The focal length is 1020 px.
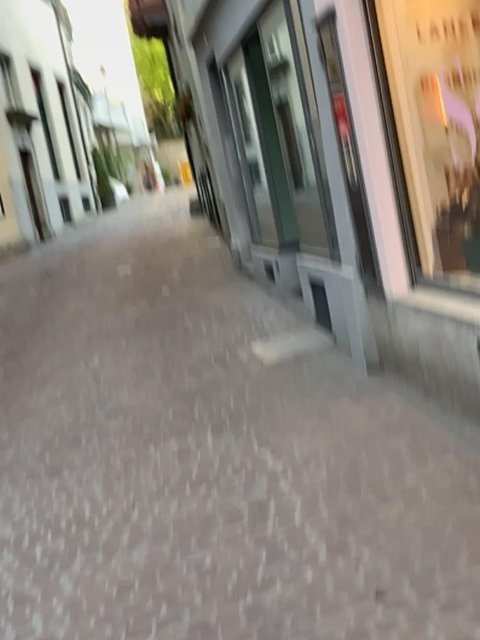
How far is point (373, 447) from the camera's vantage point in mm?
4636

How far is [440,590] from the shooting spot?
3.13m

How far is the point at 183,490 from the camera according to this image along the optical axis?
15.6 feet

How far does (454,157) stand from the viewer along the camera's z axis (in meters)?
4.54

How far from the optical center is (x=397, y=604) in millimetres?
3115

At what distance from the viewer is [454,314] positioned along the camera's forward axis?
449 centimetres

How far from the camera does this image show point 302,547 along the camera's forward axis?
3.74 metres
